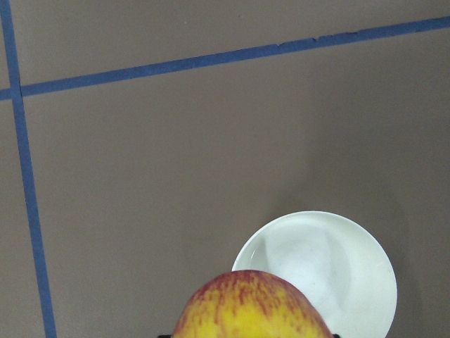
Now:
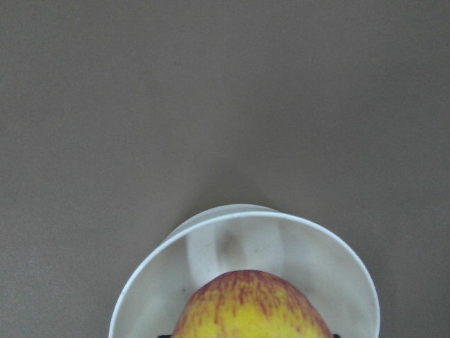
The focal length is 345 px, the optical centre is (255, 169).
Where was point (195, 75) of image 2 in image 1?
[271, 151]
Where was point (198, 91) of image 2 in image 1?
[273, 159]
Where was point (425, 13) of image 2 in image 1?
[407, 103]
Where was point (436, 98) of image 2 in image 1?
[425, 153]
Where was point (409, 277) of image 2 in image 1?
[430, 280]
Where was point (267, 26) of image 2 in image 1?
[311, 120]
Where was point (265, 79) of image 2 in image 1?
[312, 150]
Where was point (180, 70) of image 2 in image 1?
[262, 148]
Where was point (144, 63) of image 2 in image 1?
[242, 146]
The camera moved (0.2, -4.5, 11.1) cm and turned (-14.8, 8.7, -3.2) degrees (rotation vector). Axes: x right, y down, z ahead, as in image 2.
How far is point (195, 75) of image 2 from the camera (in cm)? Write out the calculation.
Match in image 1: (271, 151)
Lens distortion: small
Corrected for the turn = (271, 151) rotated by (14.8, -8.7, 3.2) degrees = (221, 57)
Parallax in x = 221 - 195 = 26 px
Pixels from centre = 221 - 255 = -34 px
Depth = (focal length × move right - pixels from centre × move ahead) / parallax = (345 × 0.2 - (-34) × 11.1) / 26 = (69 - (-377.4)) / 26 = 446.4 / 26 = 17.2 cm
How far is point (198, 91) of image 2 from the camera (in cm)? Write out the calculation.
Match in image 1: (273, 159)
Lens distortion: small
Corrected for the turn = (273, 159) rotated by (14.8, -8.7, 3.2) degrees = (223, 66)
Parallax in x = 223 - 198 = 25 px
Pixels from centre = 223 - 255 = -32 px
Depth = (focal length × move right - pixels from centre × move ahead) / parallax = (345 × 0.2 - (-32) × 11.1) / 25 = (69 - (-355.2)) / 25 = 424.2 / 25 = 17.0 cm
